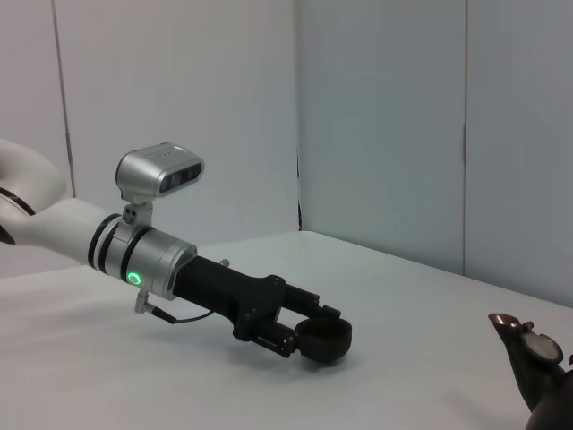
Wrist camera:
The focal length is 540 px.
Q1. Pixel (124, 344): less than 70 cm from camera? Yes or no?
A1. yes

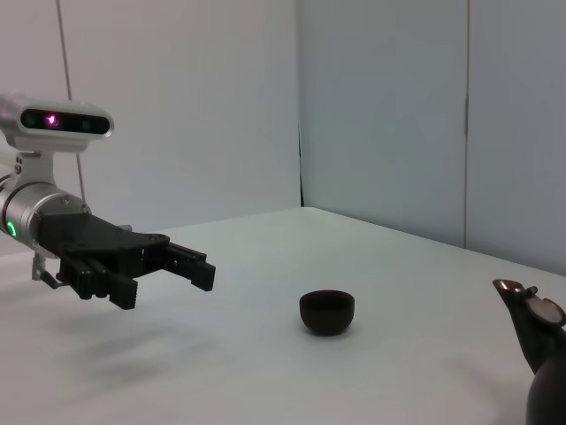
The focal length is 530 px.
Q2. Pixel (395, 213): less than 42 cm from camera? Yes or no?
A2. no

